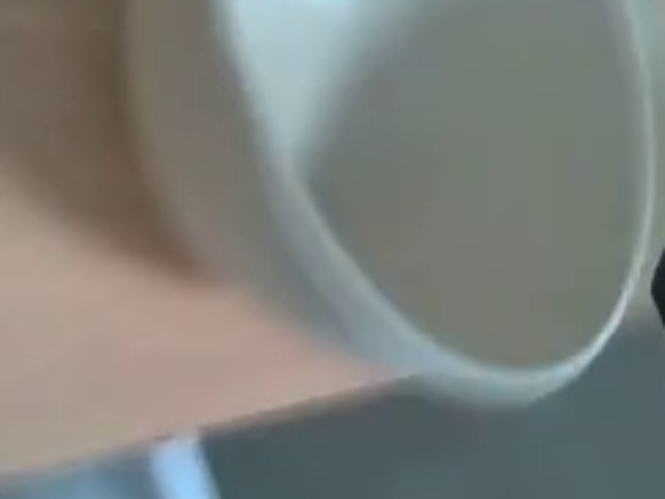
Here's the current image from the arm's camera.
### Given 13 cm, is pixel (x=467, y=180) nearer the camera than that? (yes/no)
No

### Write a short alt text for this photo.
A blurry close-up of a pale, round-rimmed container tilted on its side at the edge of a light brown surface.

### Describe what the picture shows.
The picture shows a blurred close view into a whitish, open container with a thin rim, next to a tan surface with a dark grey area below it.

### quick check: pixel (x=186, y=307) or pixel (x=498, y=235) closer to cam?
Pixel (x=186, y=307)

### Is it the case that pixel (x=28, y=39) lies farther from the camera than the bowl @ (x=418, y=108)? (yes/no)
No

